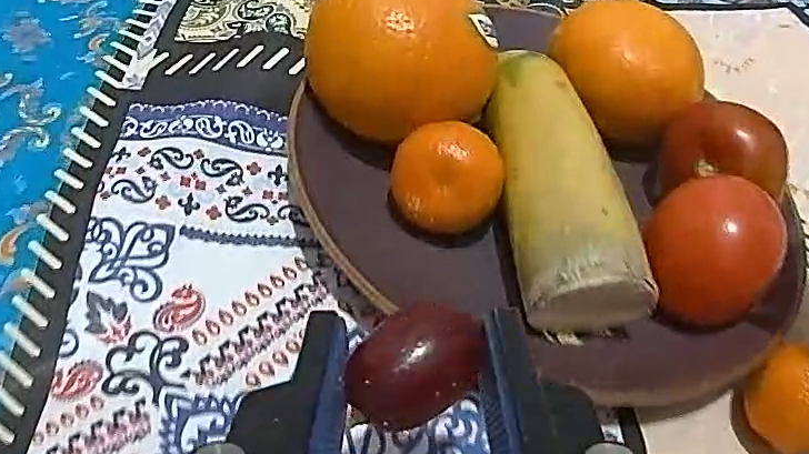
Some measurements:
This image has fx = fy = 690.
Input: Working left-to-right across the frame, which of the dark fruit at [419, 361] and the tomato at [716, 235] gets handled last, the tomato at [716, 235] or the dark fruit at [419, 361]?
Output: the tomato
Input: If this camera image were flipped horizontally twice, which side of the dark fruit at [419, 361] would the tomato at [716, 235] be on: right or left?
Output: right
